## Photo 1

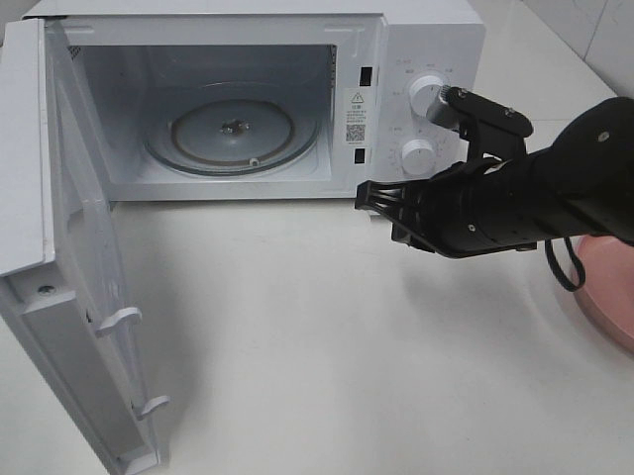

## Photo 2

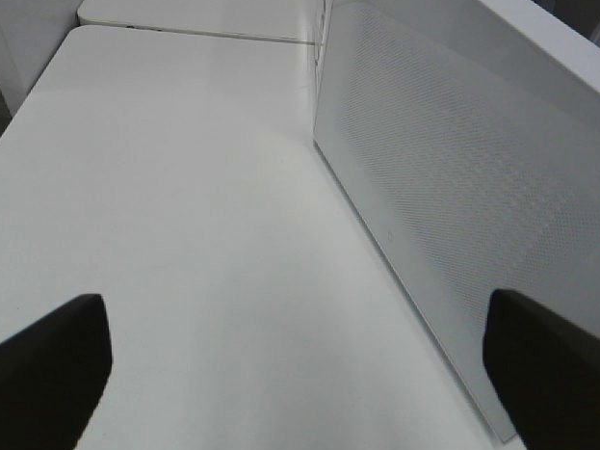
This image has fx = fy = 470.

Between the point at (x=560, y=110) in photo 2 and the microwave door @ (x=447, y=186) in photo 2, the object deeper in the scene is the microwave door @ (x=447, y=186) in photo 2.
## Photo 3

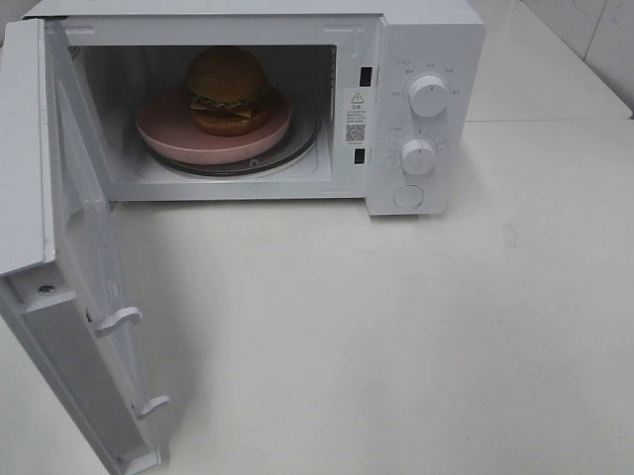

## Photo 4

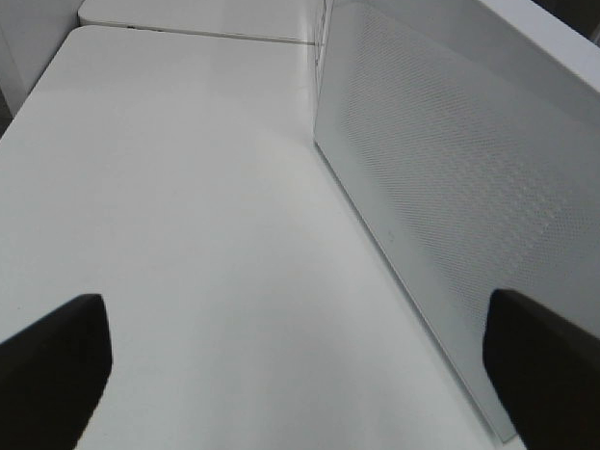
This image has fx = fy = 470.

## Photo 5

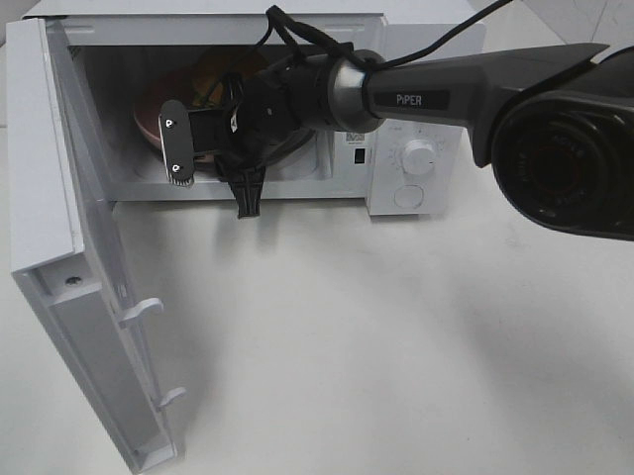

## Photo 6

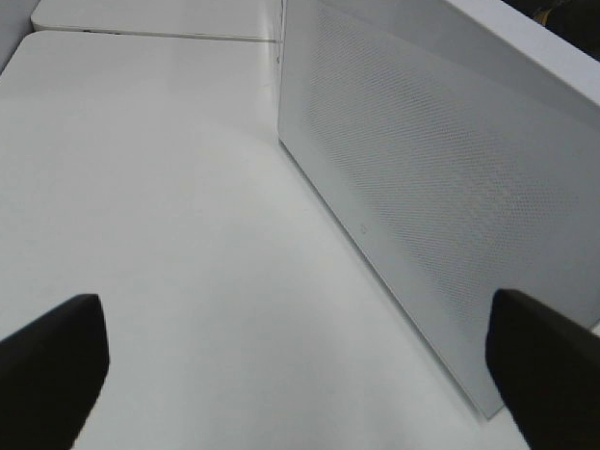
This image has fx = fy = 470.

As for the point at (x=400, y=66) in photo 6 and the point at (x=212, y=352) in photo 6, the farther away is the point at (x=212, y=352) in photo 6.
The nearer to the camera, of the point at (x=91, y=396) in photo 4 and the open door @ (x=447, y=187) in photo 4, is the point at (x=91, y=396) in photo 4.
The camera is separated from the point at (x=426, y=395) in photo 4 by 37.5 cm.
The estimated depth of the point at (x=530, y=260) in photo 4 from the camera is 28.0 cm.
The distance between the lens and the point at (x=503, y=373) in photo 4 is 11.5 cm.
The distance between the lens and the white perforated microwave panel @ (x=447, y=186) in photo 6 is 29.3 cm.
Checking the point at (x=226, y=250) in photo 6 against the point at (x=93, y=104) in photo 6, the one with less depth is the point at (x=226, y=250) in photo 6.
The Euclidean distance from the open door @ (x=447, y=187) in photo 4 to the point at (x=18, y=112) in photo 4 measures 48.5 cm.
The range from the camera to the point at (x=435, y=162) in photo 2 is 34.0 cm.
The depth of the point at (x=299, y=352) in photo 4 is 38.8 cm.
